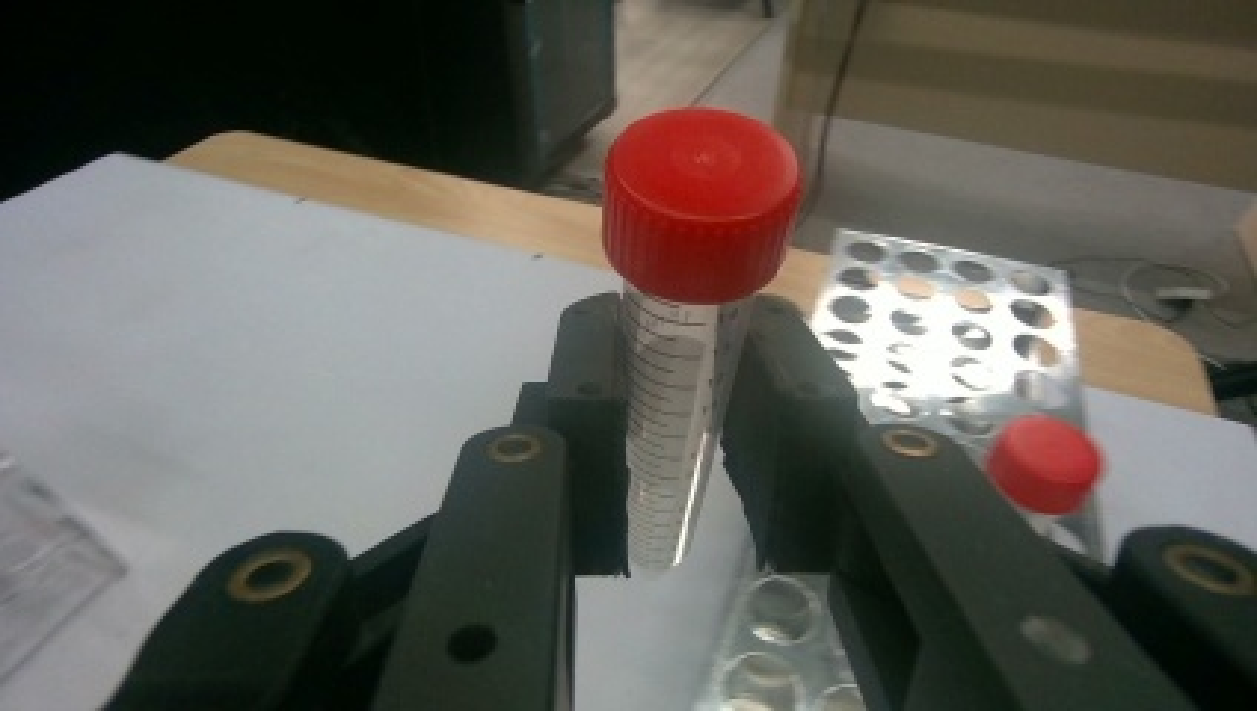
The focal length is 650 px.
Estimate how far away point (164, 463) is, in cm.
30.4
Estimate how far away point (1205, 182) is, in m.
1.203
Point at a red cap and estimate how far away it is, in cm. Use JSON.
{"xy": [704, 185], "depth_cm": 6.3}
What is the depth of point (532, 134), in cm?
158.7
